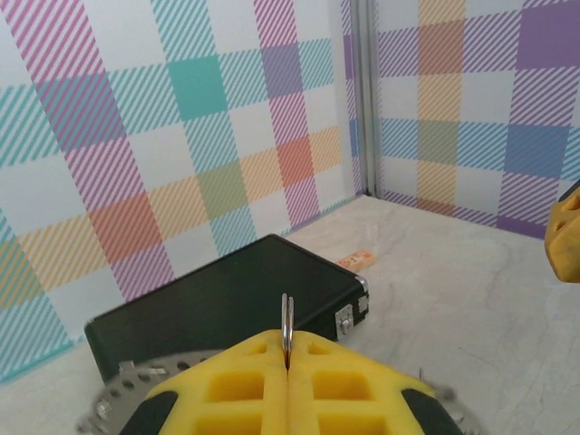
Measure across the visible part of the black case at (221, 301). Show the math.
True size ≈ 33.8 cm
Edge pixels: (85, 326), (360, 277)
Size in pixels = √((360 − 85)² + (326 − 277)²) = 279 px
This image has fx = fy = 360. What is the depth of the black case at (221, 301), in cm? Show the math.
Depth = focal length × true size / size in pixels = 360 × 33.8 / 279 = 43.6 cm
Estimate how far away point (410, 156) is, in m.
0.794
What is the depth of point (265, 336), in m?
0.086
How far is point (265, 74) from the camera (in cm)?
64.2
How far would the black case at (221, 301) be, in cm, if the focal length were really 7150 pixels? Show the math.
Depth = focal length × true size / size in pixels = 7150 × 33.8 / 279 = 866.2 cm
